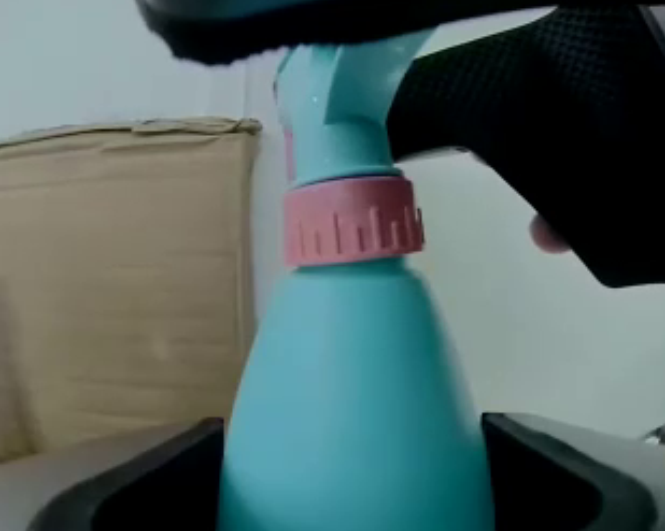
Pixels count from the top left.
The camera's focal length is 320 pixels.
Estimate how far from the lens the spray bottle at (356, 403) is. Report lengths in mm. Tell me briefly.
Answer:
The camera is 57 mm from the spray bottle at (356, 403).
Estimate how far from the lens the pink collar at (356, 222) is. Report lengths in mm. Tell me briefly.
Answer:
The camera is 62 mm from the pink collar at (356, 222).
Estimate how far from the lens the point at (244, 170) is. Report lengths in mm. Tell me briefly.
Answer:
The camera is 173 mm from the point at (244, 170).
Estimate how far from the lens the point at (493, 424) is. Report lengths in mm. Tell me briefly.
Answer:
The camera is 67 mm from the point at (493, 424).
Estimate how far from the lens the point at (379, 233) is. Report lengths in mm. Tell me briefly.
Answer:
The camera is 62 mm from the point at (379, 233).
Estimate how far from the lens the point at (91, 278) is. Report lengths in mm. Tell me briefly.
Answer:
The camera is 162 mm from the point at (91, 278).
